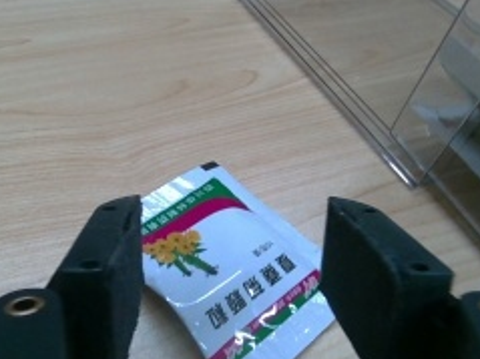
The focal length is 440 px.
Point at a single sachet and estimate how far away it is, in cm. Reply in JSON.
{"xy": [231, 275], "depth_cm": 15.4}
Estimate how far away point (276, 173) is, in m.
0.20
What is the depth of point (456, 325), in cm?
6.6
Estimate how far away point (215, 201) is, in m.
0.18
